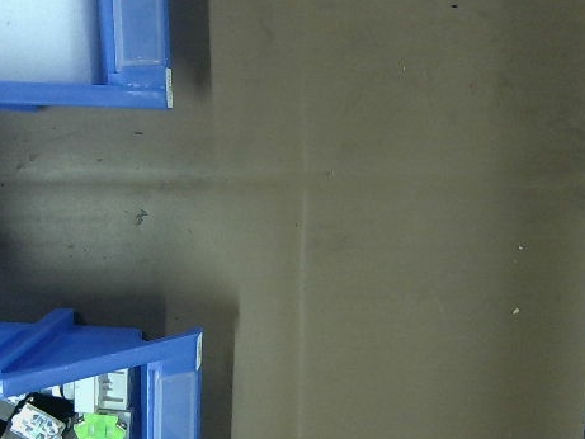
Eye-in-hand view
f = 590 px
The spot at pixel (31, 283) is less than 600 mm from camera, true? yes
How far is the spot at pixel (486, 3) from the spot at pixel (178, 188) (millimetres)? 255
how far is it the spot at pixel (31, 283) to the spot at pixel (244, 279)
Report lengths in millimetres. 164
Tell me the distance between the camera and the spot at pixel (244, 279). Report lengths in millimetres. 447
